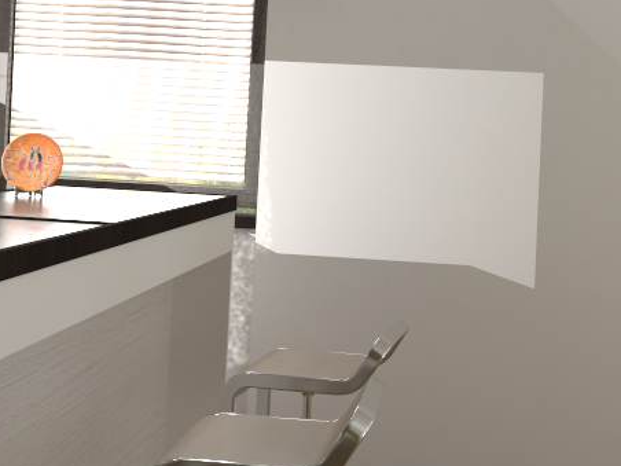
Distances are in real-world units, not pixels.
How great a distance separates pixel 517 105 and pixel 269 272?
3.86ft

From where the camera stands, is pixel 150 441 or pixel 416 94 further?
pixel 416 94

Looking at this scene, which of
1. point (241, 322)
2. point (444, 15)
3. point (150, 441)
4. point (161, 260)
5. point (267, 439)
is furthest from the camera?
point (241, 322)

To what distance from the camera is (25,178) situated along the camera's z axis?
372cm

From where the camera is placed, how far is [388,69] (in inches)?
187

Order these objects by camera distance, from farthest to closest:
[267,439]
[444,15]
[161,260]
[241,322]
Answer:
[241,322] > [444,15] > [161,260] > [267,439]

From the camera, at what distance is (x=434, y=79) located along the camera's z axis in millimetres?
4722

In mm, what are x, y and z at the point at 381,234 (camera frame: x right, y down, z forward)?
(280, 5, 4797)

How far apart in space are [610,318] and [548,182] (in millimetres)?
582

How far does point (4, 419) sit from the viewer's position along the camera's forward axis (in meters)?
2.83

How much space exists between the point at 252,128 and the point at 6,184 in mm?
1081

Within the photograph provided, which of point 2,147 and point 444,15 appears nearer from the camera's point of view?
point 444,15

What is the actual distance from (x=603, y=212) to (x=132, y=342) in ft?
6.30

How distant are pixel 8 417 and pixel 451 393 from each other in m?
2.33

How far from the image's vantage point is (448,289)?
4776 mm

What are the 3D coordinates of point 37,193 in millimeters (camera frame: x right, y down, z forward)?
(-817, -122, 3714)

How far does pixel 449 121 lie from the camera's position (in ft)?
15.5

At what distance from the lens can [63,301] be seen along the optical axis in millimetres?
2535

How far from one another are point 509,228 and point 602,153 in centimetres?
47

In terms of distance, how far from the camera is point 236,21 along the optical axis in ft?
16.8

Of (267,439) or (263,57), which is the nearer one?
(267,439)

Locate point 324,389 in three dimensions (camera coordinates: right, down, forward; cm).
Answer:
(4, 40, 315)

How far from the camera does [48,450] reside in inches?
124
